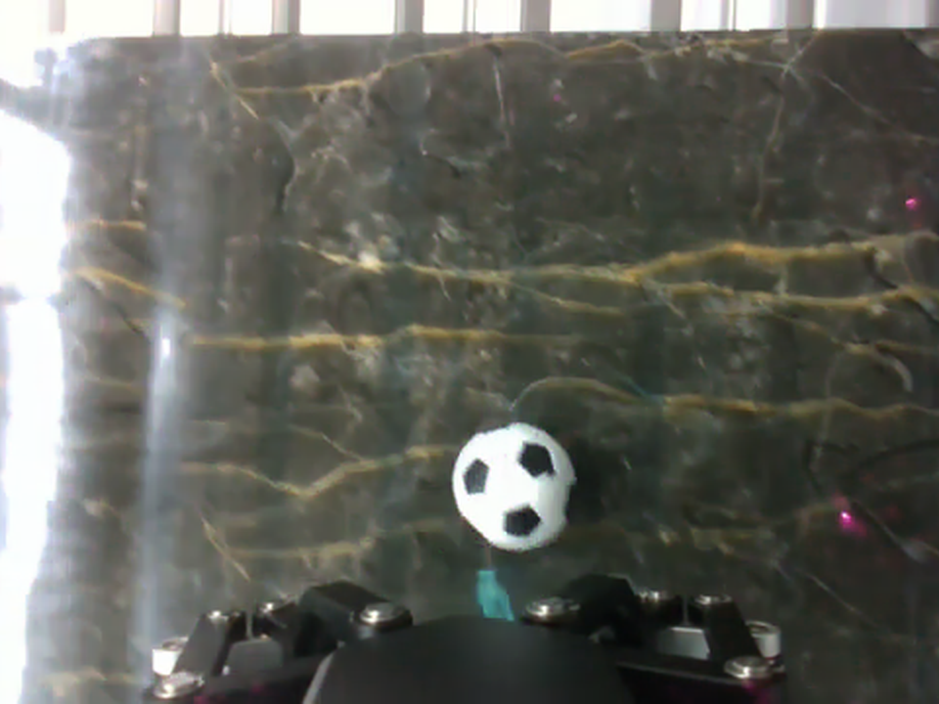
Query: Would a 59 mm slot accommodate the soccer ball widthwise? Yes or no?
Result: yes
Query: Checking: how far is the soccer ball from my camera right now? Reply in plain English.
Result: Roughly 248 mm.
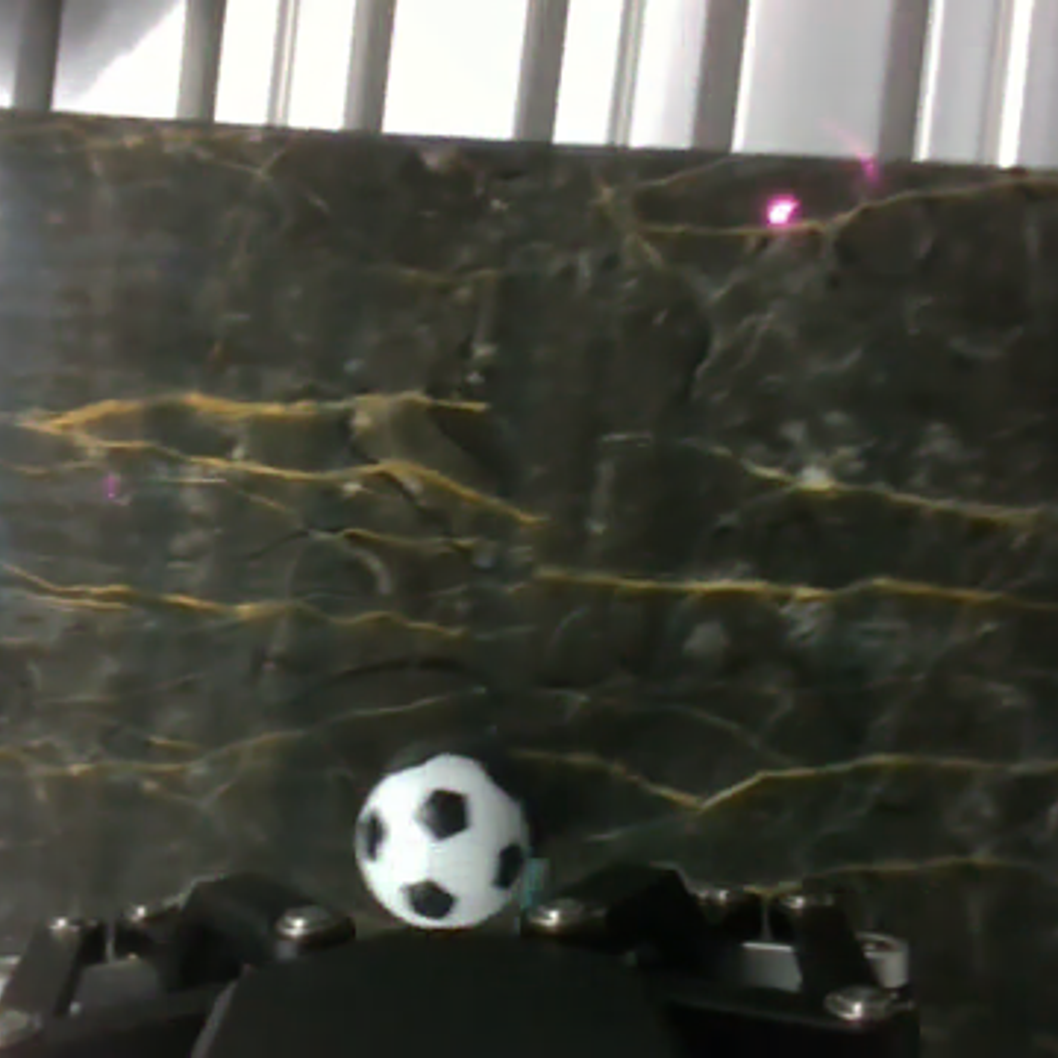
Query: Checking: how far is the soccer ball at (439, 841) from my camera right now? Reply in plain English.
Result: Roughly 266 mm.
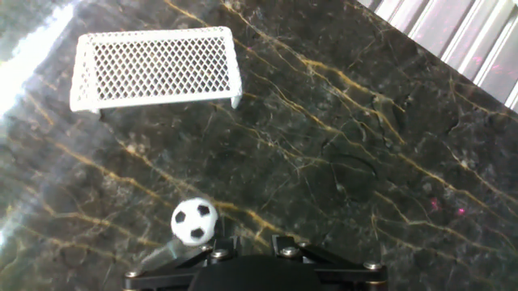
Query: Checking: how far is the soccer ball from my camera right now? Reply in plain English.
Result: Roughly 276 mm.
